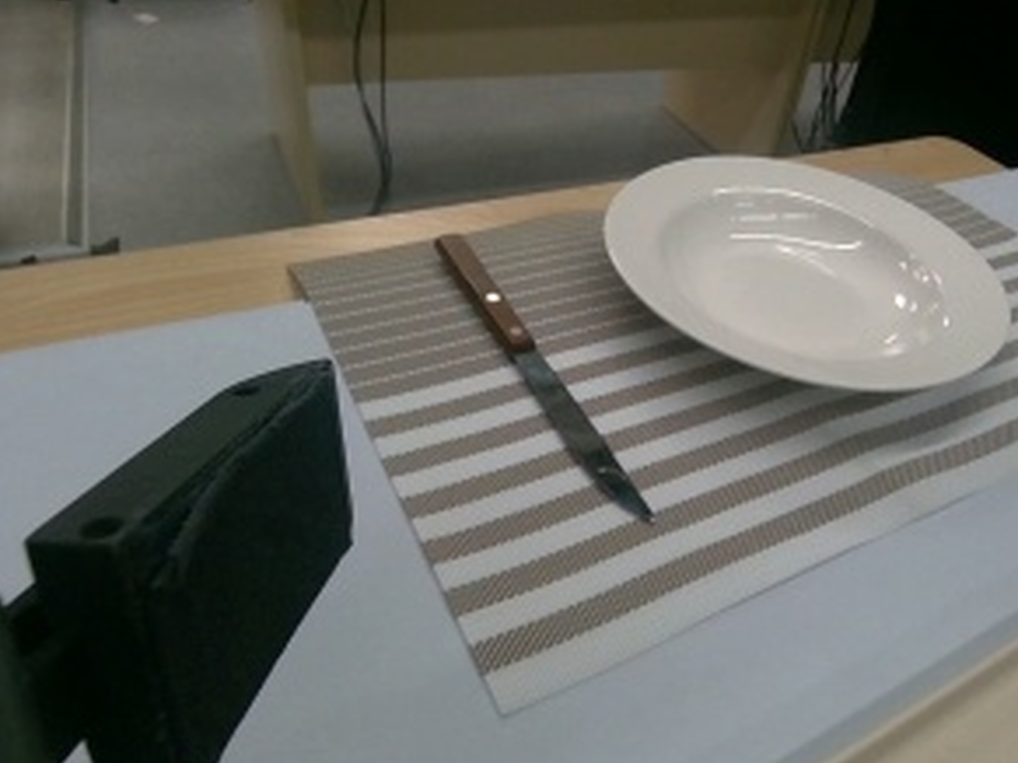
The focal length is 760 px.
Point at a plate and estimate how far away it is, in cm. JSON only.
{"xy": [774, 253], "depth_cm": 45.0}
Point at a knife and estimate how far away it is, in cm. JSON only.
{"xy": [575, 425], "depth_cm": 32.7}
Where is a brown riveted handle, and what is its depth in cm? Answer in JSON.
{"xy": [467, 267], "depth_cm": 39.5}
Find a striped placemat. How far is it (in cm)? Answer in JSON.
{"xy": [785, 470], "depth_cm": 32.6}
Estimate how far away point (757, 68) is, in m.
1.897
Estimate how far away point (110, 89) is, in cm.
204.9
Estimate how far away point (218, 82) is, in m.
2.161
